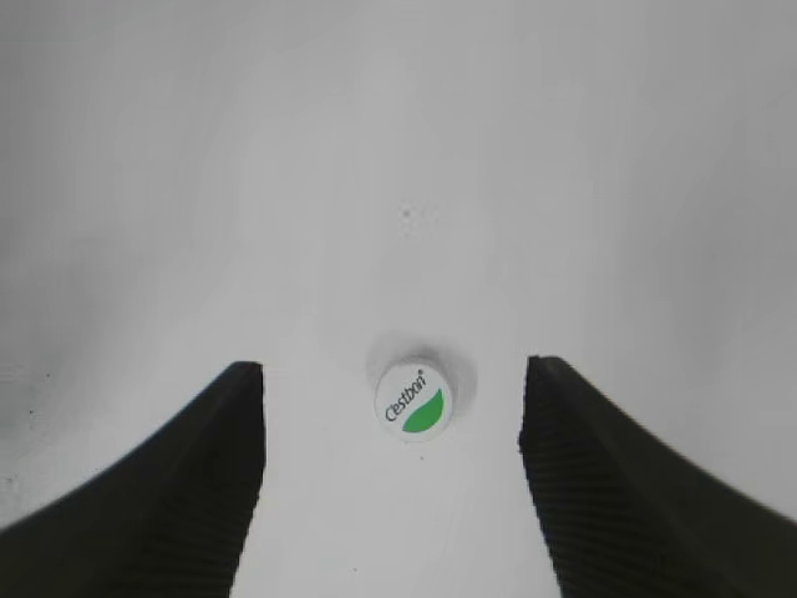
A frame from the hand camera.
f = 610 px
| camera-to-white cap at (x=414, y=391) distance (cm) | 23.0 |
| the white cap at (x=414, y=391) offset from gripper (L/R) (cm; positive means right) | +0.8 |
